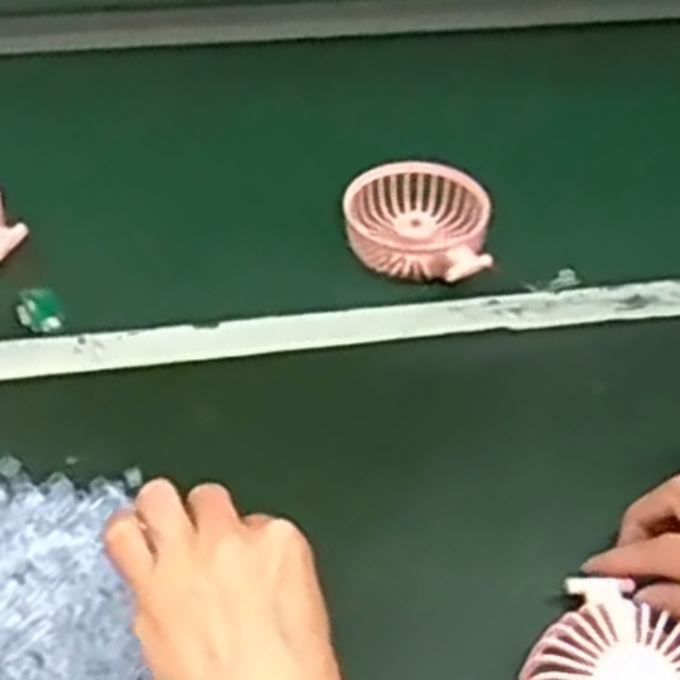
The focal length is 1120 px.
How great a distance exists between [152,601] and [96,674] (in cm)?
6.0

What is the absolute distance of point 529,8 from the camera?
928 mm

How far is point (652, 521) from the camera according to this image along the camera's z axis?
1.633 ft

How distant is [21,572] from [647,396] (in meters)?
0.321

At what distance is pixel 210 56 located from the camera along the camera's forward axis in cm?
97.0

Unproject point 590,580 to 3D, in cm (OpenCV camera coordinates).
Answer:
(11.2, 10.7, 49.1)

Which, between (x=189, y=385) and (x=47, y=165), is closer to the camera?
(x=189, y=385)

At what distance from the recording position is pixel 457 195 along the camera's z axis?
742 mm

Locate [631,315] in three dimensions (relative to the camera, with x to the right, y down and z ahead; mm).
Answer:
(171, -15, 650)

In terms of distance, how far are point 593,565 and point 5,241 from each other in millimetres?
399

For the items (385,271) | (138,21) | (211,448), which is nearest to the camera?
(211,448)

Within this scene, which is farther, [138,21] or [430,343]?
[138,21]

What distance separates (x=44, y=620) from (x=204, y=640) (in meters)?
0.098

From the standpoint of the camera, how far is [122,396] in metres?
0.585

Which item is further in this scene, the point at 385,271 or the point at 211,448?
the point at 385,271

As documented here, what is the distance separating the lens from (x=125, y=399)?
0.583m

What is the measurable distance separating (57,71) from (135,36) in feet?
0.230

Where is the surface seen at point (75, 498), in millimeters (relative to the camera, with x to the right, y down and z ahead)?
(-122, 73, 530)

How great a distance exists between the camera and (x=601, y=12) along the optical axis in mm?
918

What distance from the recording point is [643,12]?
92.1 cm

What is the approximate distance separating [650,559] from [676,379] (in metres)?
0.145

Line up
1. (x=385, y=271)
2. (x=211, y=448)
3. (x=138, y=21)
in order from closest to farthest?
(x=211, y=448) → (x=385, y=271) → (x=138, y=21)

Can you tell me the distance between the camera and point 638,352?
0.602 metres
